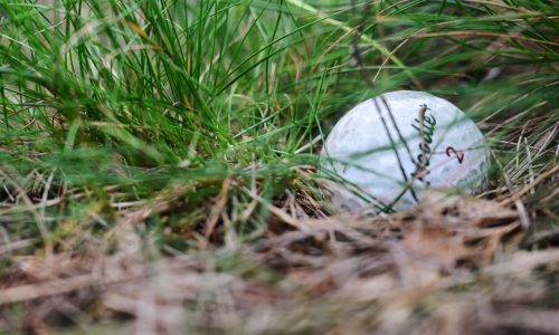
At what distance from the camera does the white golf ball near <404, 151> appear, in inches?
about 11.7 inches
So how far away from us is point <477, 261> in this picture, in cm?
about 26.2 centimeters
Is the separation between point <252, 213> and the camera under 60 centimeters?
yes
